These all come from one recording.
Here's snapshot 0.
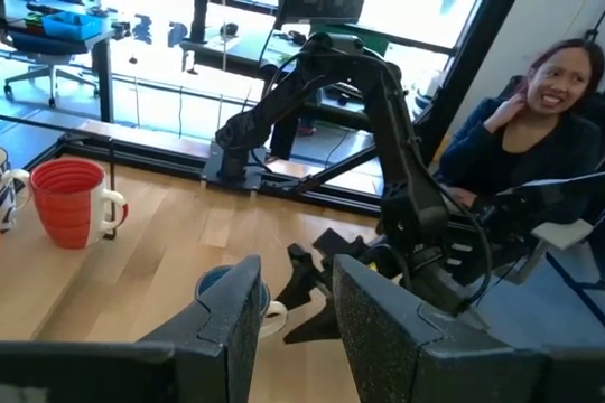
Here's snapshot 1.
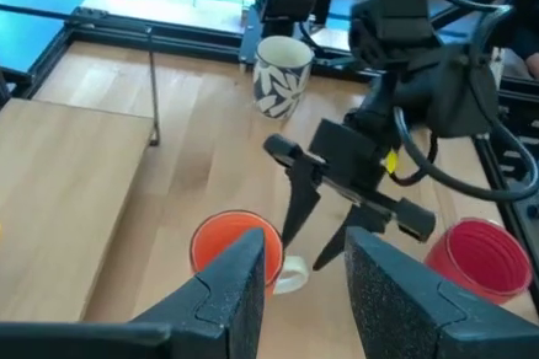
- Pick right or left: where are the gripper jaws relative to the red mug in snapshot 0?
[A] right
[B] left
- [A] right
